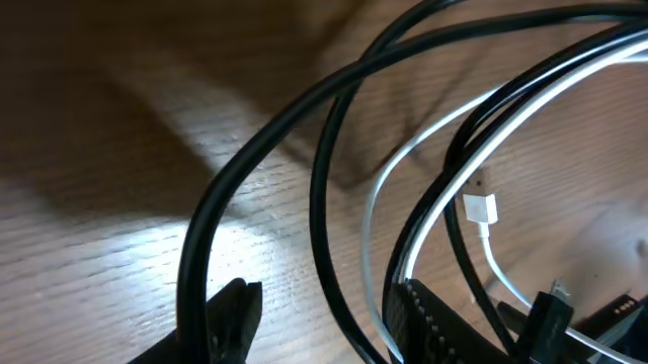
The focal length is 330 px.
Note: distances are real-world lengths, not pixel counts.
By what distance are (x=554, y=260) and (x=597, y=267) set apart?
4.27 inches

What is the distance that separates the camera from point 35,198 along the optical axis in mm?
81

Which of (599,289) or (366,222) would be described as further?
(599,289)

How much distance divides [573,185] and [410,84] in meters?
0.169

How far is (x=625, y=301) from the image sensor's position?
424mm

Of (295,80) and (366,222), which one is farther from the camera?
(366,222)

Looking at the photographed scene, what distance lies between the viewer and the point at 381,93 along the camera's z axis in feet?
0.373

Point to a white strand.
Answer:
[371, 207]

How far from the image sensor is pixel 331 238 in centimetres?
13.5

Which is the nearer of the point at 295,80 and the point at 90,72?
the point at 90,72

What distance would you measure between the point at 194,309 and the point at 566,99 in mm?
192

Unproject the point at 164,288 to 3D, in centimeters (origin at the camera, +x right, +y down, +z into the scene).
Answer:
(-5.4, 3.6, 11.0)

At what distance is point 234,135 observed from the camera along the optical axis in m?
0.097

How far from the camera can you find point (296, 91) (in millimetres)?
99

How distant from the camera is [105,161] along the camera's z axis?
0.084 meters

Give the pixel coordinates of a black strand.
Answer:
[324,152]

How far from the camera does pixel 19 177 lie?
0.078m

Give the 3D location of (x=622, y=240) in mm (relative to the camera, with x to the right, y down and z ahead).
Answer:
(287, 56, 316)

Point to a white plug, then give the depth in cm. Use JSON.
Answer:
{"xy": [481, 210], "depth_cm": 16.3}

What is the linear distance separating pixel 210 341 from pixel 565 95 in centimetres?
19.0
